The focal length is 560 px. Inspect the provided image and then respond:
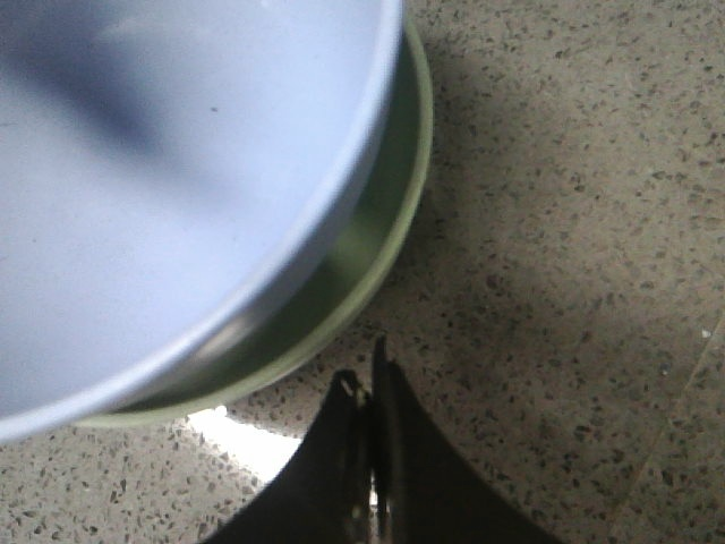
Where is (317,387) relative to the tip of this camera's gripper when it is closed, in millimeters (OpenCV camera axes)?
(-15, 6, 48)

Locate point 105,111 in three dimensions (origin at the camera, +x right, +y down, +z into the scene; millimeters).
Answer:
(-70, -41, 156)

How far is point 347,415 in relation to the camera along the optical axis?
92mm

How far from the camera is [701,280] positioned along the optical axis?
0.156 m

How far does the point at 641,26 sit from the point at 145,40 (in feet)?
0.507

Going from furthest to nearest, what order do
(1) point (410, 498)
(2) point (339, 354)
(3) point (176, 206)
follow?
(2) point (339, 354), (3) point (176, 206), (1) point (410, 498)

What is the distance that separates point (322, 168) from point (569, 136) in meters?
0.089

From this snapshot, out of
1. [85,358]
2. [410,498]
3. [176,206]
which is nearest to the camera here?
[410,498]

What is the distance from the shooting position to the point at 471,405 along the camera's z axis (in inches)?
6.14

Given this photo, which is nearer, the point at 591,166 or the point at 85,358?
the point at 85,358

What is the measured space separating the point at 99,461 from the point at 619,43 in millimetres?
209

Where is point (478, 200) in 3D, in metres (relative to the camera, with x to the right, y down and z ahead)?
(0.037, -0.018, 0.174)

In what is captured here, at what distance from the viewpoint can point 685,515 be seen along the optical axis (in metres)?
0.140

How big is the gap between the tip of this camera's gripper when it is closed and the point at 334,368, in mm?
50

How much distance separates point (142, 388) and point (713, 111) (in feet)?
0.576

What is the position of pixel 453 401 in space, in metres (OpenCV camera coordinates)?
(0.027, 0.040, 0.157)

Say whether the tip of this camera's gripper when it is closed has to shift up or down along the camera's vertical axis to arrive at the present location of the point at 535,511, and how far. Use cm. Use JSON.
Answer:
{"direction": "down", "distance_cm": 3.3}

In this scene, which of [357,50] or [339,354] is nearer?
[357,50]

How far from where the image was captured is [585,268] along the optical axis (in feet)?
0.533

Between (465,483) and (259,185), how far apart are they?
3.46 inches

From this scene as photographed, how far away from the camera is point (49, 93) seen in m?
0.159

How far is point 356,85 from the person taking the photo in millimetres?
128

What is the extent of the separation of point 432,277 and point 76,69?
11.8 centimetres

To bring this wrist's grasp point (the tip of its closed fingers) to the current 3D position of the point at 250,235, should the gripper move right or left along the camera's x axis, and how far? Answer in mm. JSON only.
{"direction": "left", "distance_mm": 29}

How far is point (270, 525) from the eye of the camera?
6.5cm

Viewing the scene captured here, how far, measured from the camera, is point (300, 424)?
0.531 ft

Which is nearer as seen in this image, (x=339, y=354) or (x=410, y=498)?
(x=410, y=498)
